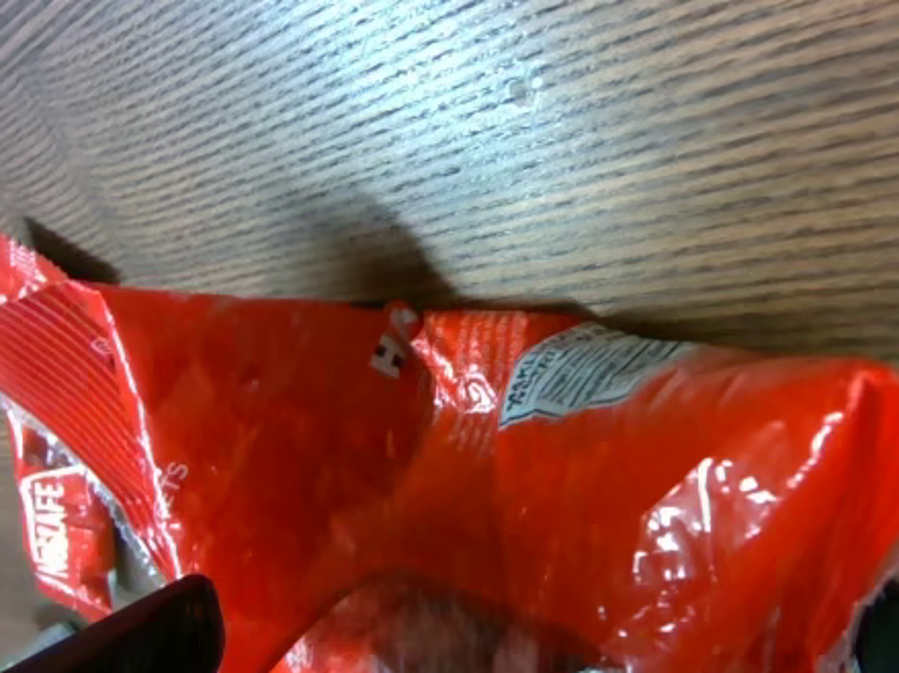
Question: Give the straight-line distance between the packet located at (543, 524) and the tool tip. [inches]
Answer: Estimated at 0.5 inches.

